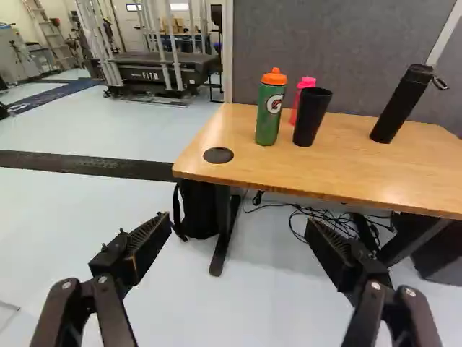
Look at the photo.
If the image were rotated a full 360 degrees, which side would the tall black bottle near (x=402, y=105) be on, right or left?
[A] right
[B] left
A
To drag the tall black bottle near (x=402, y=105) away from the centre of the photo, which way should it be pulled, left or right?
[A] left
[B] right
B
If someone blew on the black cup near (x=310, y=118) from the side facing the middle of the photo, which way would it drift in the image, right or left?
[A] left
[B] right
B
